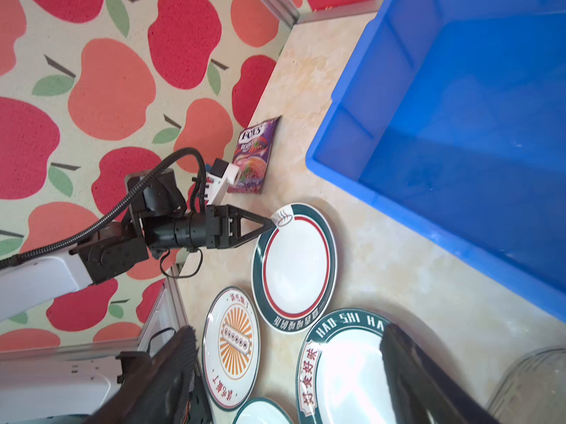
Q: What's the distance to the spot at (243, 382) from the camera position (centimetres)? Return JSON.
A: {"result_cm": 40.5}
Q: farther from camera: the spot at (277, 225) or the spot at (362, 380)? Return JSON.
A: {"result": "spot at (277, 225)"}
Q: From the camera, how far is the spot at (141, 16) (centimetres)? Return JSON.
A: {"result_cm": 46.2}
